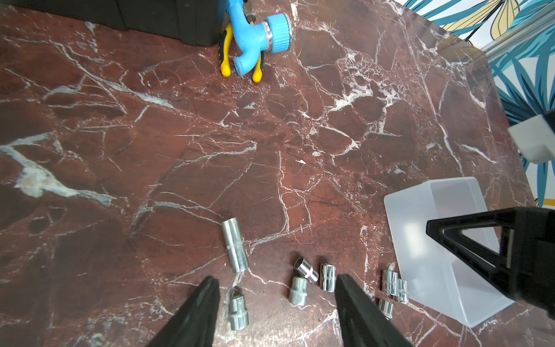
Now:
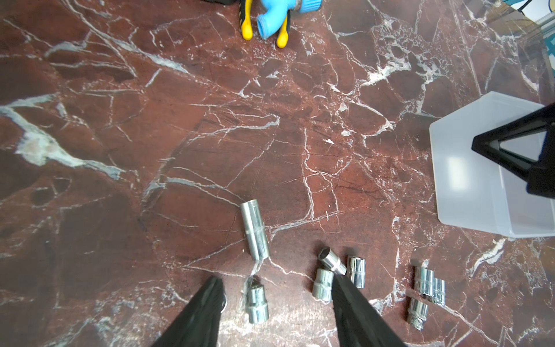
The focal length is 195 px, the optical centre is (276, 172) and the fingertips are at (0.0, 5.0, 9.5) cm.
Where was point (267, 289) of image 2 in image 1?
[247, 299]
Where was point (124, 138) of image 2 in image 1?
[115, 169]
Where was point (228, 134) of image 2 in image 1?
[210, 160]
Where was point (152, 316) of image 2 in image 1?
[141, 330]
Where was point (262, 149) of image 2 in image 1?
[241, 172]
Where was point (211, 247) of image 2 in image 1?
[195, 263]
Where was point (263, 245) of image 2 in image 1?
[243, 258]
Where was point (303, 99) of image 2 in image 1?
[277, 126]
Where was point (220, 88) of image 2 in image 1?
[202, 119]
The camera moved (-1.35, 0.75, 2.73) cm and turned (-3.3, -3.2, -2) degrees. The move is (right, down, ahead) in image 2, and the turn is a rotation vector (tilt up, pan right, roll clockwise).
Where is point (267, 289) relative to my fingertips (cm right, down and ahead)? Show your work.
Match in image 1: (247, 299)
Lens distortion: small
With the camera's turn undone = (247, 299) rotated by (3.3, 3.2, 2) degrees = (255, 282)
Shift in x = 255 − 267 = -12 px
Pixels from centre = 255 − 276 = -21 px
Depth = (focal length × move right − pixels from centre × move ahead) / shift = (195 × (-1.35) − (-21) × 2.73) / (-12) = (-263.25 − (-57.33)) / (-12) = -205.92 / (-12) = 17.2 cm
Right of the camera ≈ -0.9 cm
Down from the camera ≈ 9.7 cm
Offset = (right, down, depth) − fingertips = (-0.9, 9.7, 17.2) − (0.0, 5.0, 9.5) = (-0.9, 4.7, 7.7) cm
Between the fingers? no
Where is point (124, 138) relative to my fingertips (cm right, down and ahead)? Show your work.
Match in image 1: (115, 169)
Lens distortion: small, but non-square pixels can throw off triangulation
Estimated depth ≈ 16.1 cm
Right of the camera ≈ -12.7 cm
Down from the camera ≈ -2.6 cm
Offset = (right, down, depth) − fingertips = (-12.7, -2.6, 16.1) − (0.0, 5.0, 9.5) = (-12.7, -7.6, 6.6) cm
Between the fingers? no
